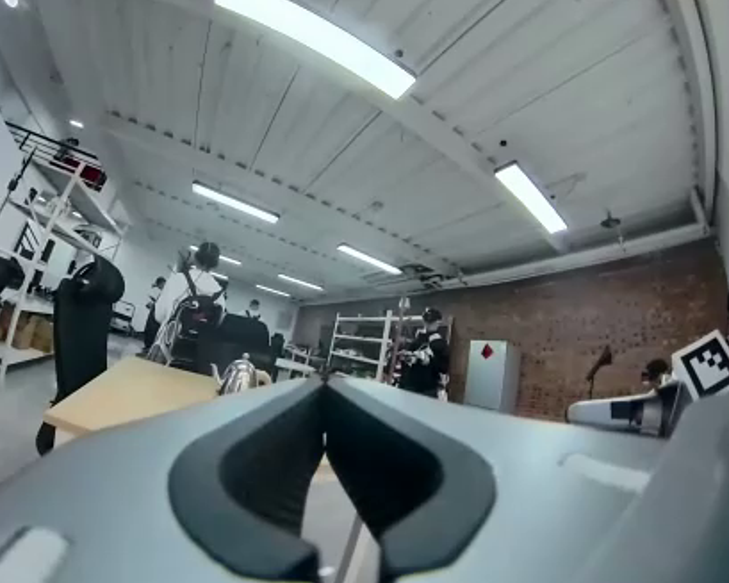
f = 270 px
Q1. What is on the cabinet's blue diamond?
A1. The diamond on the cabinet is red, not blue.

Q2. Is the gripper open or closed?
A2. Closed, with the fingertips touching

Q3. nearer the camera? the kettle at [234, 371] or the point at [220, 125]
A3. the kettle at [234, 371]

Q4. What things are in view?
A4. Gripper, metal kettle, wooden table, people, shelves, cabinet, ceiling lights, brick wall

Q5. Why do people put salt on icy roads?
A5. To melt the ice

